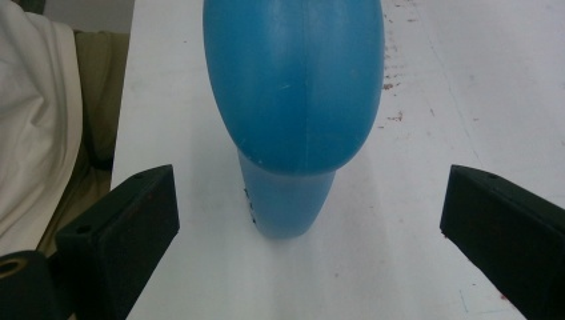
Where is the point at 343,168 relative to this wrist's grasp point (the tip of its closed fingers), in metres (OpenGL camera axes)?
(0.041, -0.001, -0.125)

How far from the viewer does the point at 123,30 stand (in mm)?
1088

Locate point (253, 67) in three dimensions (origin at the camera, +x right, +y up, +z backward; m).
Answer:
(-0.007, 0.022, -0.071)

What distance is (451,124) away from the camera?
0.256 m

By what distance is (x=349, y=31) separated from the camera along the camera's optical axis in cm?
6.9

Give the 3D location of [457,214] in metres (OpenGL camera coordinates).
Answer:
(0.054, -0.017, -0.089)

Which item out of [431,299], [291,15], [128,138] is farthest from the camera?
[128,138]

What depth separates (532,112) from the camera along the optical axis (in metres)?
0.263

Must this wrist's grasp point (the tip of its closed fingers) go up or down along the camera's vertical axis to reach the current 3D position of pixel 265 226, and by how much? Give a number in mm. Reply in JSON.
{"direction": "down", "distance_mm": 34}

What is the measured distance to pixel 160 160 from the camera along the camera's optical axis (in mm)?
235

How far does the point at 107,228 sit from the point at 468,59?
0.336 meters

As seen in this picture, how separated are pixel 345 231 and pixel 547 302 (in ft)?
0.510

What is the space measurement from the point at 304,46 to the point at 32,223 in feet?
1.094

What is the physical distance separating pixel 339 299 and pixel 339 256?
0.093 ft

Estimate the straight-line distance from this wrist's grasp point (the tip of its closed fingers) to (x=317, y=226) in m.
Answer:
0.116

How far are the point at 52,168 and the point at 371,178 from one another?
1.039 ft

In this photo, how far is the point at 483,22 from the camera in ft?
1.004

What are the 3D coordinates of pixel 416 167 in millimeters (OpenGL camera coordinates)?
(111, -6, -239)

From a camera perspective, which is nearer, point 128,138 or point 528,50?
point 128,138

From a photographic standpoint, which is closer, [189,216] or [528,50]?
[189,216]

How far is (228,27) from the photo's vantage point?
0.234ft

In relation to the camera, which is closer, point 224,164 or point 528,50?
point 224,164

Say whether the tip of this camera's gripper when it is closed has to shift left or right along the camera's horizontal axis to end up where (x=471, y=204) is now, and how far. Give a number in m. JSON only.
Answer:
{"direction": "right", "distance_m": 0.046}

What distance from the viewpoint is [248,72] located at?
0.235 ft

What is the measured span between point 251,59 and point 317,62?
0.053ft

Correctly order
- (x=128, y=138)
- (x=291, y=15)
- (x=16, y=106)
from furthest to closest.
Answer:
(x=16, y=106) > (x=128, y=138) > (x=291, y=15)

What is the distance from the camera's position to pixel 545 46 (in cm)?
29.5
